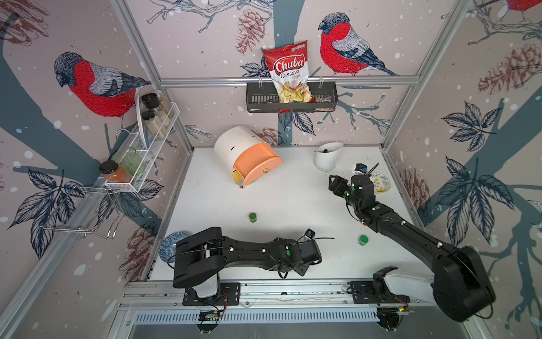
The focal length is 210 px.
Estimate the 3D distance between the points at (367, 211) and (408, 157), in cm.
65.1
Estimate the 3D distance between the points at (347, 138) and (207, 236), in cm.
101.8
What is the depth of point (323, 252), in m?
0.841
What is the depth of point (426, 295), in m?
0.498
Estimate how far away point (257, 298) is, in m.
0.737
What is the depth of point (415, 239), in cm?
49.6
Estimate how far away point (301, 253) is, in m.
0.611
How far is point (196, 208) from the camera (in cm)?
97.3
